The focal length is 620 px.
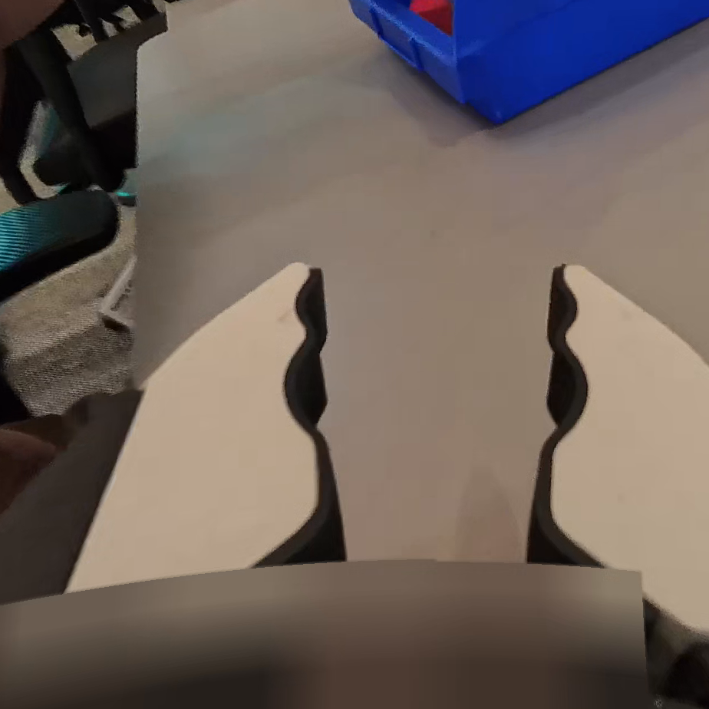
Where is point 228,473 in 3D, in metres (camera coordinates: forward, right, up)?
(0.082, -0.015, -0.014)

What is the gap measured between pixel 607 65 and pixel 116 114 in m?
1.005

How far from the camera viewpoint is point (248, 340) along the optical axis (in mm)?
105

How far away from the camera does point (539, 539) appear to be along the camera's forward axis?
0.236 feet

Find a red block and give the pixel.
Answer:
[433,11]

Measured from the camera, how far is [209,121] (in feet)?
1.666

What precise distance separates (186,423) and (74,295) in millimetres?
1877

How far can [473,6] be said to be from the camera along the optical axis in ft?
0.974

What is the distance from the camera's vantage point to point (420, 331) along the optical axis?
0.280 m

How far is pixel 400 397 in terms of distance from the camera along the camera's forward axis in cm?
26.1

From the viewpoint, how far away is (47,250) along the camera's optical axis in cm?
43.5

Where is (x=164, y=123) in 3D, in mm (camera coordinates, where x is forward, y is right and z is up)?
(534, -153, 195)

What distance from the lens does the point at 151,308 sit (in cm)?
36.9
